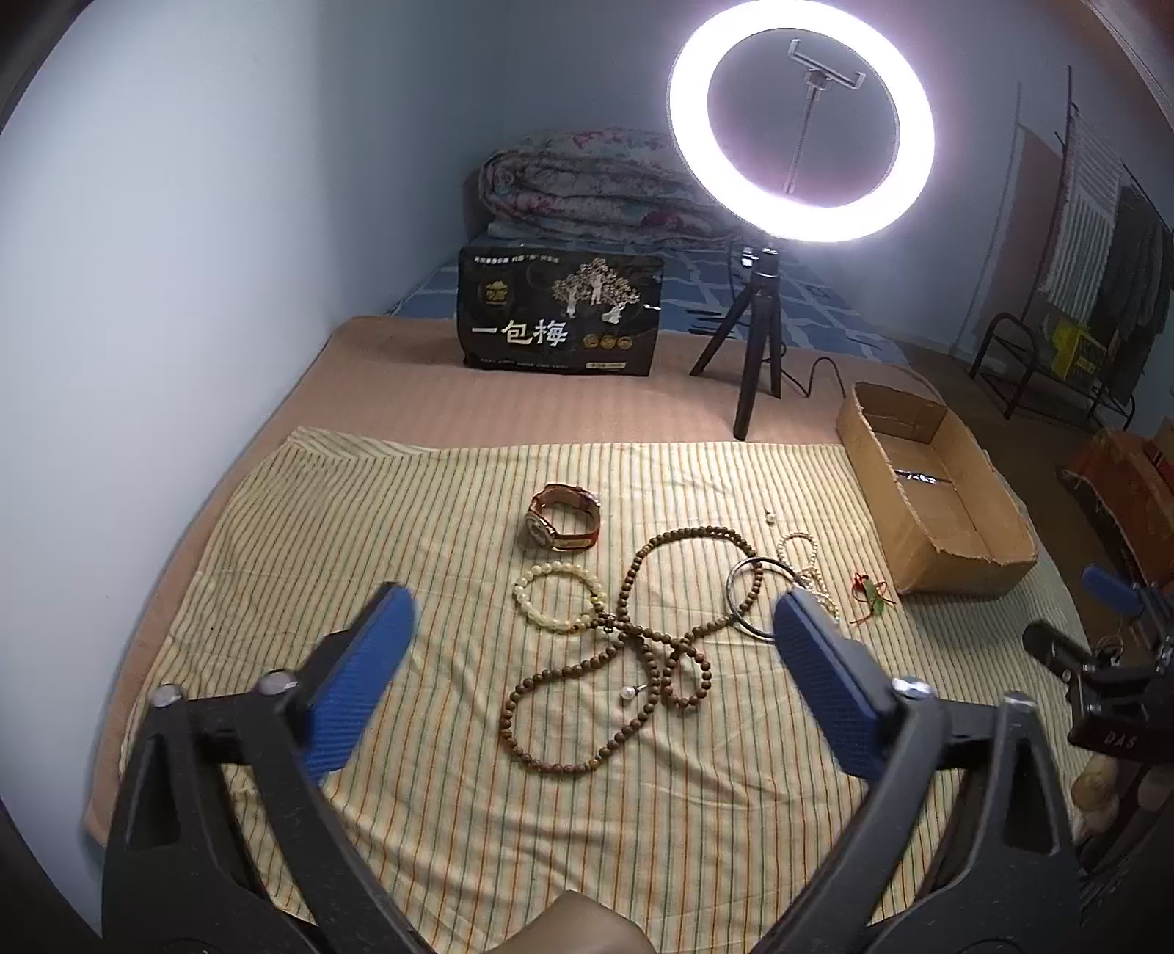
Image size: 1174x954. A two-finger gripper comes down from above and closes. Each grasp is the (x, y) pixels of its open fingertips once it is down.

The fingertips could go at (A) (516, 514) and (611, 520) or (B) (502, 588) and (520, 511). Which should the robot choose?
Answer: A

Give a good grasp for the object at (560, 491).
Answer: [[514, 516], [611, 520]]

